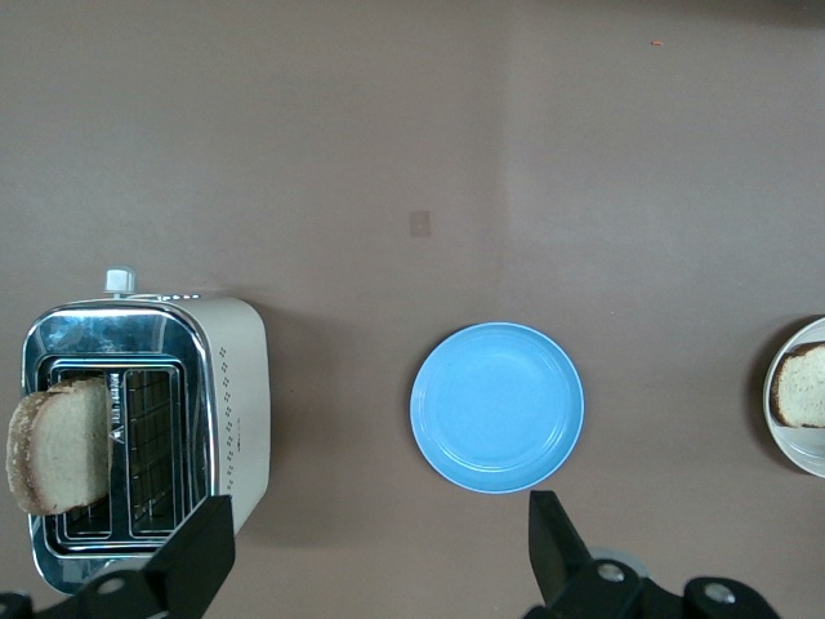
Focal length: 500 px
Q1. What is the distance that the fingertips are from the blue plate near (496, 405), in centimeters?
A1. 43 centimeters

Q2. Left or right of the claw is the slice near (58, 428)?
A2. left

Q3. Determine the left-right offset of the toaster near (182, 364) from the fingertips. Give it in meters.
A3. 0.18 meters to the left

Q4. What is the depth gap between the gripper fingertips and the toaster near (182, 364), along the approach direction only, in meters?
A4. 0.23 meters

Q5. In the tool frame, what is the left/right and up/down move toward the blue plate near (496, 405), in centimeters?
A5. 10 centimeters to the right and 8 centimeters down

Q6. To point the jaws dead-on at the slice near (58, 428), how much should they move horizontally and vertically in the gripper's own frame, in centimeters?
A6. 26 centimeters to the left and 4 centimeters down

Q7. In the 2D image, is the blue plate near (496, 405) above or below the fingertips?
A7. above

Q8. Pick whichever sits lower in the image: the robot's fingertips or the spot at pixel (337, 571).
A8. the spot at pixel (337, 571)

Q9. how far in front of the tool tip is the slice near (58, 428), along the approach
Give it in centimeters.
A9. 21 centimeters

